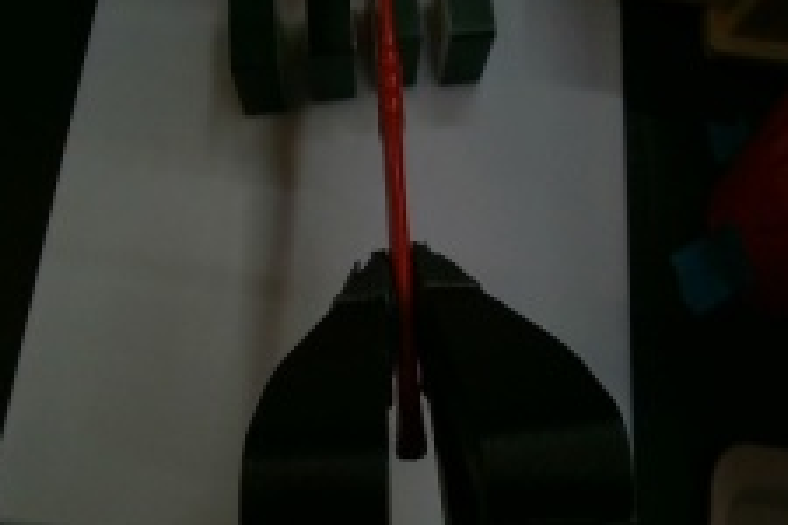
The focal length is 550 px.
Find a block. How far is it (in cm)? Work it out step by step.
Position in the image: (330, 15)
Opposite edges: (309, 29), (351, 29)
Size in the image = 351 - 309 = 42 px
True size ≈ 1.9 cm
Depth = focal length · true size / size in the image = 550 · 1.9 / 42 = 24.9 cm
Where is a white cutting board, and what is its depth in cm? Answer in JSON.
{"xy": [194, 243], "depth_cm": 26.0}
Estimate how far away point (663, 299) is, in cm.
26.4
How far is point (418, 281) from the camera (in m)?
0.116
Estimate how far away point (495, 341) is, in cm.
9.2
